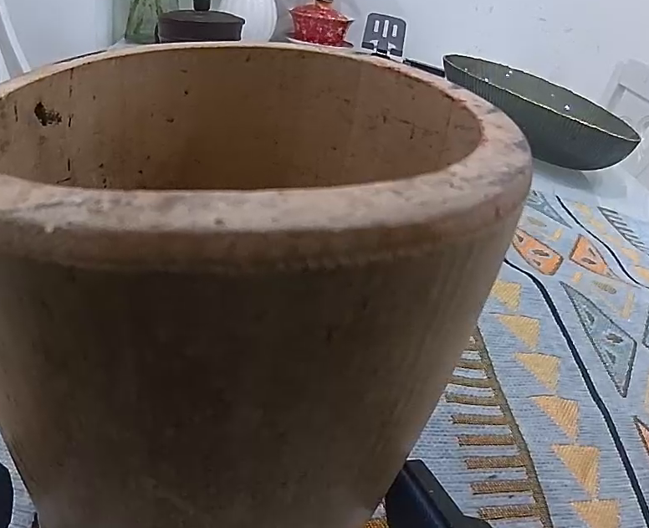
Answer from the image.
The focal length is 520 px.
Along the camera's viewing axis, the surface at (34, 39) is 66 cm out.
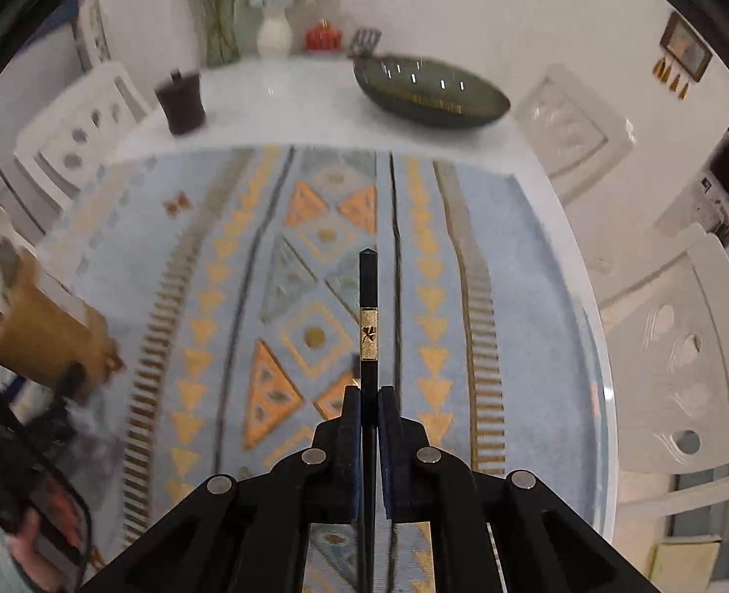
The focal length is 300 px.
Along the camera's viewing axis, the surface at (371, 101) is 47 cm out.
